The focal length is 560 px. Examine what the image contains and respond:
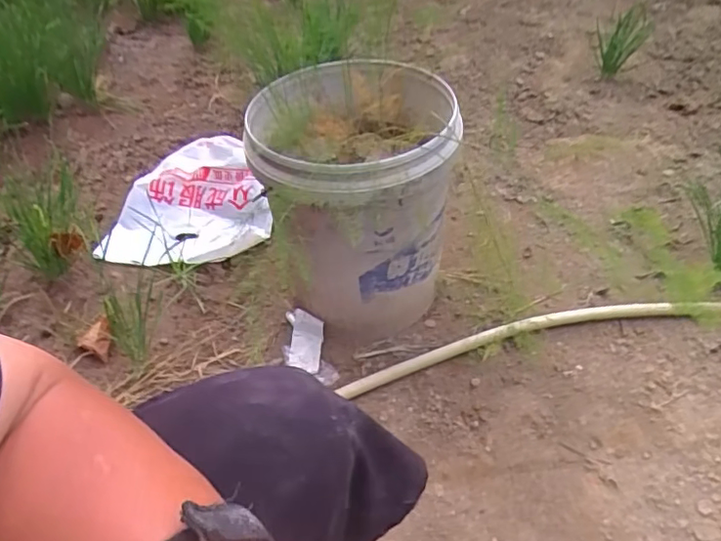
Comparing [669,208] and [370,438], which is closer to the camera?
[370,438]

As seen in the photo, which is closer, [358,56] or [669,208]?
[358,56]

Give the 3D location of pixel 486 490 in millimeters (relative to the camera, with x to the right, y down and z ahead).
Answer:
(170, 299, 755)

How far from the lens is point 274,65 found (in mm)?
1352

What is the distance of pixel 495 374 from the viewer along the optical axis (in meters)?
0.881

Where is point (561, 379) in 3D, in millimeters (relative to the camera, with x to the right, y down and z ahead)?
(312, 169, 866)

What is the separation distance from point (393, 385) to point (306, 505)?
56.0cm

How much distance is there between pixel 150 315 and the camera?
1.028 metres

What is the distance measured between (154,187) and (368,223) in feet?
2.262

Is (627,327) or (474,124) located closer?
(627,327)

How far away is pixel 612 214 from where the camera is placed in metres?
1.103

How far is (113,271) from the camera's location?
110.0cm

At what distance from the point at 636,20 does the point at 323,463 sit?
1.342m

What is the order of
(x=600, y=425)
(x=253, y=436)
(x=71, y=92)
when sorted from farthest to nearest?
1. (x=71, y=92)
2. (x=600, y=425)
3. (x=253, y=436)

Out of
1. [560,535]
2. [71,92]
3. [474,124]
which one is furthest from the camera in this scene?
[71,92]

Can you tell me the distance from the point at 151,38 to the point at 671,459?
210.5 centimetres

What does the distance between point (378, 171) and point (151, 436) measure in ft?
1.560

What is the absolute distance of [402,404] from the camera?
0.856 metres

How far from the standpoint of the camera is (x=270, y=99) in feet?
2.693

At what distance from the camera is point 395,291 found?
2.902 feet

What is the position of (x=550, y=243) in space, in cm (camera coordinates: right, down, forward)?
(36.3, -5.1, 106.3)

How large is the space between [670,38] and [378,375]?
128.4 cm

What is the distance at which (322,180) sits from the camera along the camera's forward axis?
710mm
